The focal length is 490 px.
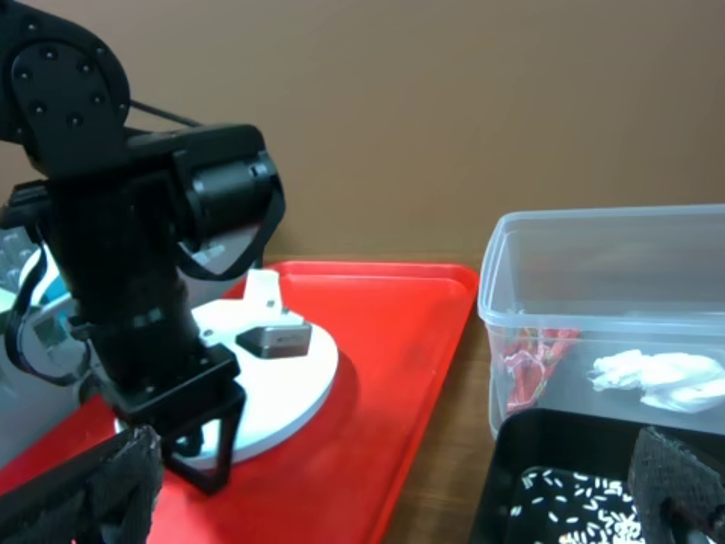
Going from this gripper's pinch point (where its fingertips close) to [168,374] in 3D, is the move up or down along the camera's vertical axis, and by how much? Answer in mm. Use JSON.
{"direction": "down", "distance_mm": 23}

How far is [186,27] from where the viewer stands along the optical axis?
1.996 ft

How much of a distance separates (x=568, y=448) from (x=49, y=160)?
319mm

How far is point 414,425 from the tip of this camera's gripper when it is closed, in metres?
0.279

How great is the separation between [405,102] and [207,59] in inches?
10.16

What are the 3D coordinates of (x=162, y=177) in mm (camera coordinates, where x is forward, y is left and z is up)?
(265, 105, 50)

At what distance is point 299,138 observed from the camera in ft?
2.038

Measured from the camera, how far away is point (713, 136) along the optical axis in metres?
0.462

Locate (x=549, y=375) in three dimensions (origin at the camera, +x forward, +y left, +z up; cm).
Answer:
(30.7, -12.0, -6.6)

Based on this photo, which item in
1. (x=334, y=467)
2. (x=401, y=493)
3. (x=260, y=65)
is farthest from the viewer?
(x=260, y=65)

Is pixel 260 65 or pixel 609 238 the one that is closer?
pixel 609 238

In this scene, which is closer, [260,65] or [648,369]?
[648,369]

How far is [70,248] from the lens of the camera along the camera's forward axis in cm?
25.5

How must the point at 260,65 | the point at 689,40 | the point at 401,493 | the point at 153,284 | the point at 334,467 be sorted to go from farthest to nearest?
1. the point at 260,65
2. the point at 689,40
3. the point at 334,467
4. the point at 401,493
5. the point at 153,284

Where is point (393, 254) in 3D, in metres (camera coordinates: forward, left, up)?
(0.649, -0.042, 0.023)

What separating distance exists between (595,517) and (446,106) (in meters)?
0.425

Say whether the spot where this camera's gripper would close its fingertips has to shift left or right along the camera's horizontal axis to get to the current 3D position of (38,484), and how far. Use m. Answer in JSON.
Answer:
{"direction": "left", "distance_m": 0.051}

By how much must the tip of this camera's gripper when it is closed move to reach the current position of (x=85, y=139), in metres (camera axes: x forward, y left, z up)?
(0.144, 0.137, 0.097)

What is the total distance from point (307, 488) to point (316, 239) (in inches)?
15.88

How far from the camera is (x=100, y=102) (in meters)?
0.241

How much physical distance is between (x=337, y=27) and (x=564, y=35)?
0.242 metres

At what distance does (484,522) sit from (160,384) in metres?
0.191

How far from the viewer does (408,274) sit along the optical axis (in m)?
0.577

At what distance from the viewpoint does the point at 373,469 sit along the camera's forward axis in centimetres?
33.1

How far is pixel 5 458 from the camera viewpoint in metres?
0.386

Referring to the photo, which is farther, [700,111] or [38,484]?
[700,111]

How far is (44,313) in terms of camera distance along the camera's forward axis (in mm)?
419
